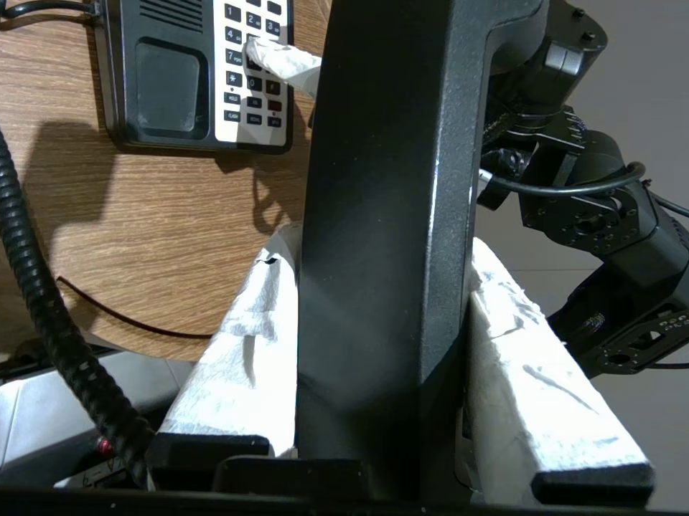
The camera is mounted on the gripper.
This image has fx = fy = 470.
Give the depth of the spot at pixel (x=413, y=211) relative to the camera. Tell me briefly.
I'd estimate 8.5 centimetres.
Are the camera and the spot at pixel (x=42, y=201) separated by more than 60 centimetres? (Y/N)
N
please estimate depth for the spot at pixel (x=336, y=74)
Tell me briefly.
Somewhere near 9.7 centimetres.
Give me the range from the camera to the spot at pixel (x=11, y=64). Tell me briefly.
Estimated at 26.9 centimetres.
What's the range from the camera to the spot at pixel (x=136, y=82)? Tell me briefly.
28.1 centimetres, roughly.
